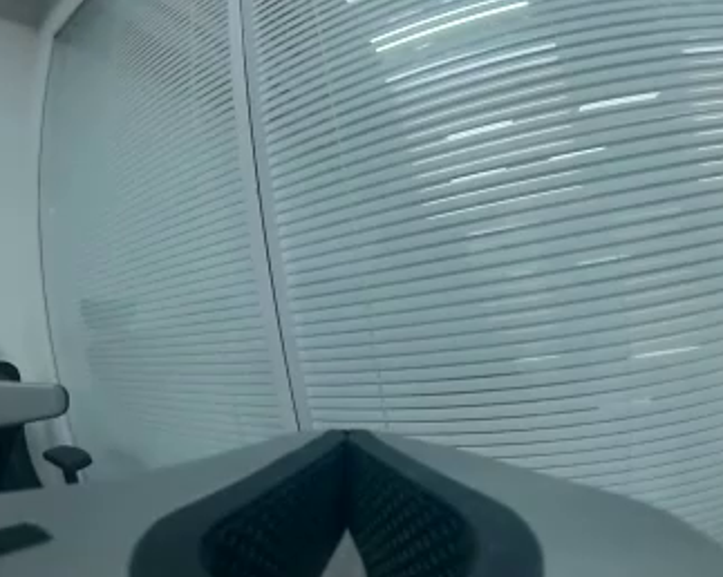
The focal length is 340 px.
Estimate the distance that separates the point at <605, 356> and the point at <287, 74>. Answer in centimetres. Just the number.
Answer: 71.1
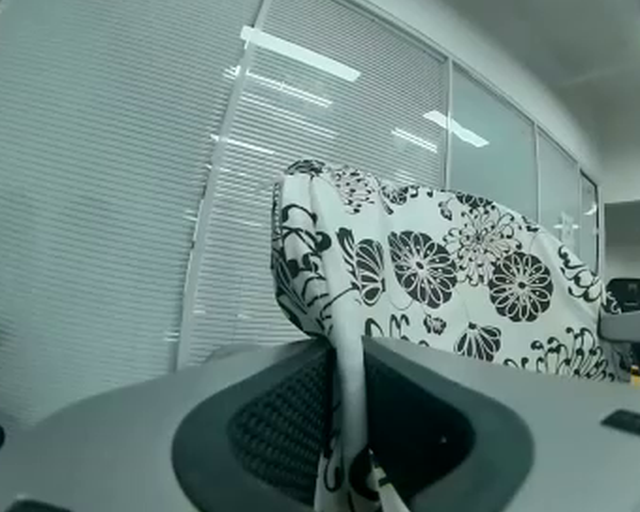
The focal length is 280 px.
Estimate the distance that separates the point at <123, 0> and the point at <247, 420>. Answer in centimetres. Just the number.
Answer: 56.1
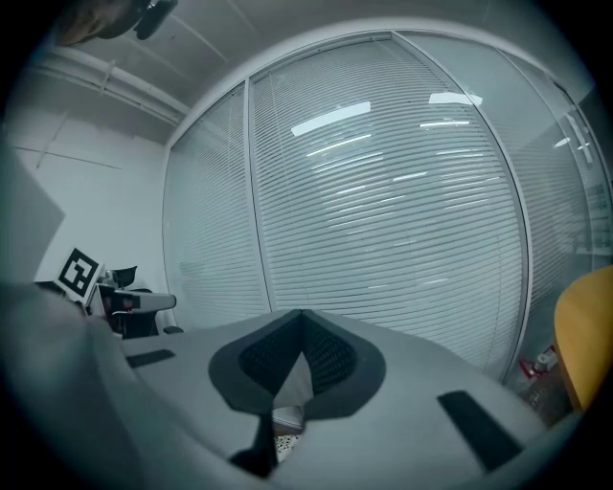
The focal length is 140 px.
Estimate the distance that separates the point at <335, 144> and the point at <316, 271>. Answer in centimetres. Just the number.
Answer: 48.8
